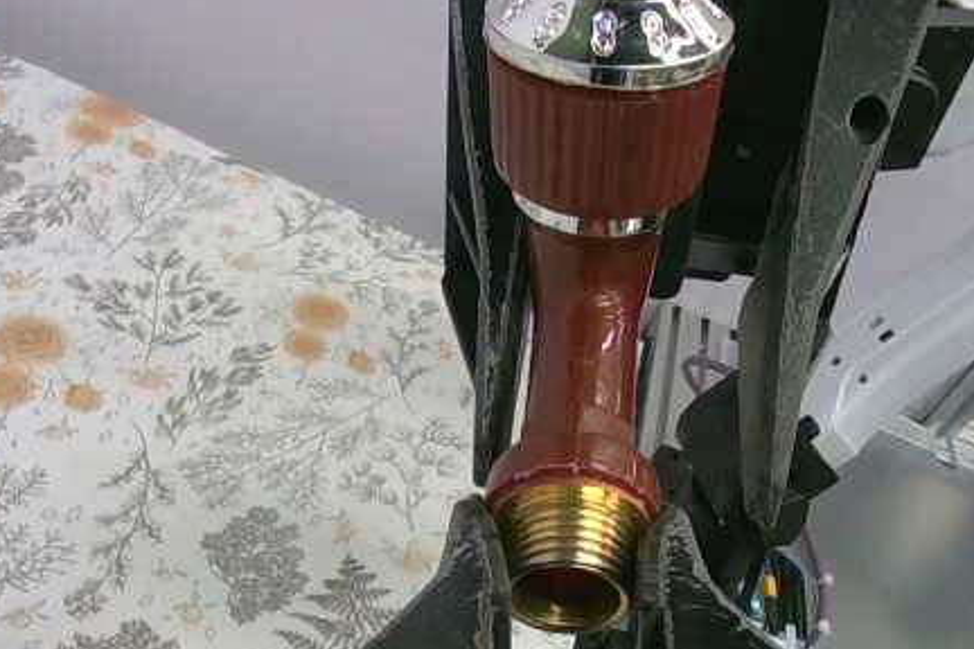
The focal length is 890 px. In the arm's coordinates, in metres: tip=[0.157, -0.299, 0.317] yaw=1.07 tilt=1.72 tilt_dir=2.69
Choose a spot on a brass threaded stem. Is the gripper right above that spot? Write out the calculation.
Brass threaded stem: at (571, 532)
Going straight down, the gripper lands at: (585, 533)
Offset right in the picture ≈ -0.008 m
Offset up in the picture ≈ -0.015 m
Picture right, in the arm's axes = (cos(yaw), sin(yaw)) = (cos(1.07), sin(1.07)) = (0.480, 0.877)
Picture up, in the arm's axes = (-sin(yaw), cos(yaw)) = (-0.877, 0.480)
Move = offset right × picture right + offset up × picture up = -0.008 × (0.480, 0.877) + (-0.015) × (-0.877, 0.480) = (0.009, -0.014) m
Target = tip + move = (0.157, -0.299) + (0.009, -0.014) = (0.166, -0.313) m
Length of the move = √(0.009² + (-0.014)²) = 0.017 m
Lined up (within 0.02 m)? 0.017 < 0.02, so yes
